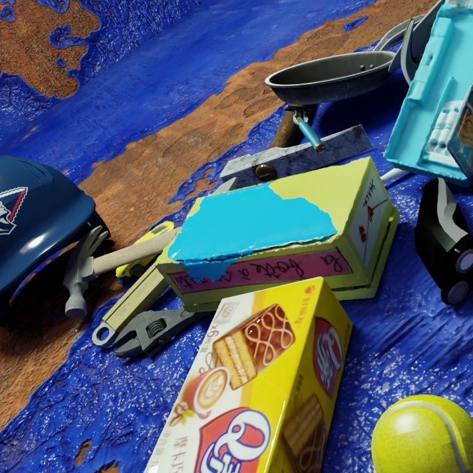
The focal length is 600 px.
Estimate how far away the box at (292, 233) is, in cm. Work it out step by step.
Edge pixels: (160, 273), (399, 214)
Actual size ≈ 24.6 cm
Apparent size = √((399 − 160)² + (273 − 214)²) = 246 px
Distance = focal length × actual size / apparent size = 600 × 24.6 / 246 = 60.0 cm
